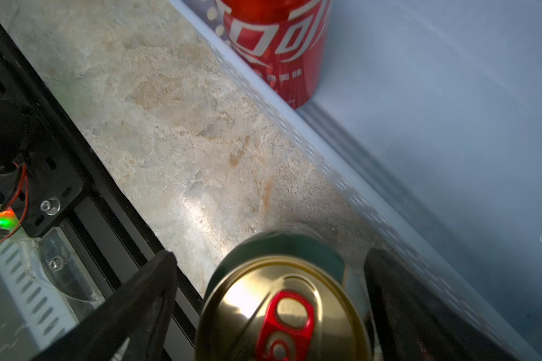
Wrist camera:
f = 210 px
How much distance separates the camera from the gold-topped can at pixel (287, 311), in millimetres?
=> 76 millimetres
Is the red can at pixel (274, 16) beyond where the jaws end up after a 110 millimetres advance along their pointing direction? Reply YES or NO.
=> NO
For the tool to point directly at the red can at pixel (274, 16), does it move up or down in the camera picture?
=> up
